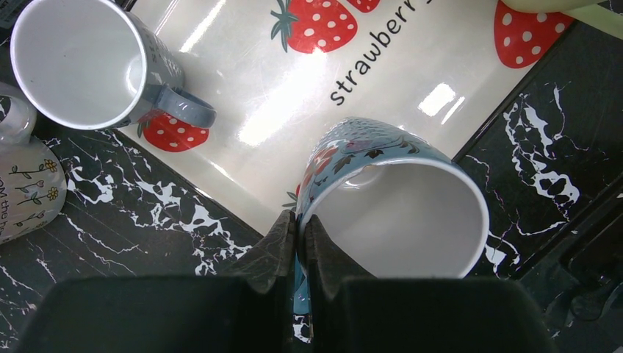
- Q: distance between the spot at pixel column 420, row 68 and the spot at pixel column 206, row 112 in centimetres? Digits only.
= 16.4
- Assess if the spot at pixel column 433, row 45 is at a larger distance from the camera than the spot at pixel column 385, row 232.
= Yes.
- what's the real distance the spot at pixel column 433, row 45 to the spot at pixel column 385, row 232
Report lengths in centimetres. Digits only.
= 15.4
- Camera-wise, the spot at pixel column 411, row 216 or the spot at pixel column 432, row 119, which is closer?
= spot at pixel column 411, row 216
- What's the z-distance of the spot at pixel column 420, row 68 from the camera in centimetres? Digits only.
= 24.4
- Say which is more distant from the camera: the spot at pixel column 408, row 106 or the spot at pixel column 206, row 112.
= spot at pixel column 408, row 106
- What's the spatial distance between the spot at pixel column 411, row 216 and the spot at pixel column 432, row 119 in centimetres? Digits only.
= 10.8
